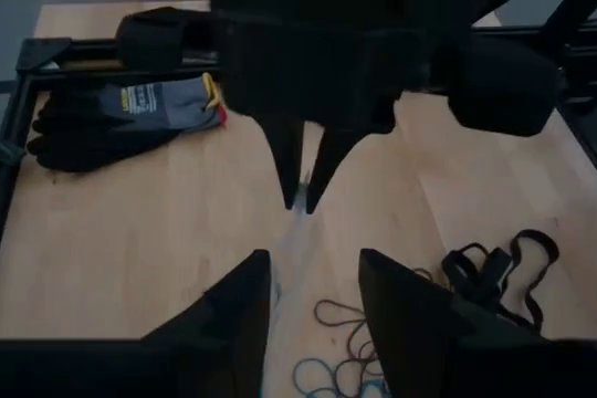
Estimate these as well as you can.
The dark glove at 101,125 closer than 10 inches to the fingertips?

No

